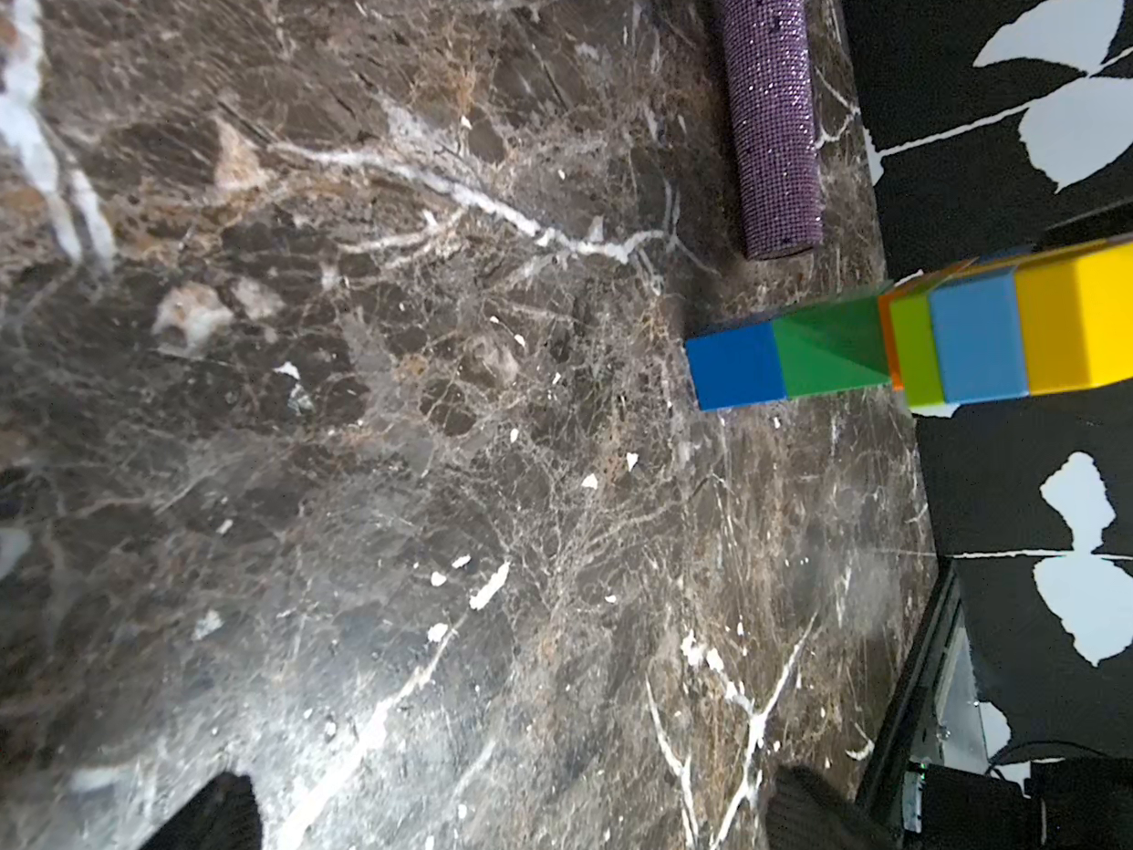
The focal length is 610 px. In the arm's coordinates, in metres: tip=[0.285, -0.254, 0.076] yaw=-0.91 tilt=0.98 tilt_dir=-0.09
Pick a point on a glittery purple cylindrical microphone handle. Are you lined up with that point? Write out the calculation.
Glittery purple cylindrical microphone handle: pixel (766, 127)
Going straight down, the gripper lands at: (309, 725)
Offset right in the picture ≈ 0.221 m
Offset up in the picture ≈ 0.239 m
Picture right, in the arm's axes = (cos(yaw), sin(yaw)) = (cos(-0.91), sin(-0.91)) = (0.614, -0.790)
Picture up, in the arm's axes = (-sin(yaw), cos(yaw)) = (0.790, 0.614)
Move = offset right × picture right + offset up × picture up = 0.221 × (0.614, -0.790) + 0.239 × (0.790, 0.614) = (0.325, -0.028) m
New position = tip + move = (0.285, -0.254) + (0.325, -0.028) = (0.610, -0.282) m
Length of the move = √(0.325² + (-0.028)²) = 0.326 m
Lined up (within 0.02 m)? 0.326 ≥ 0.02, so no
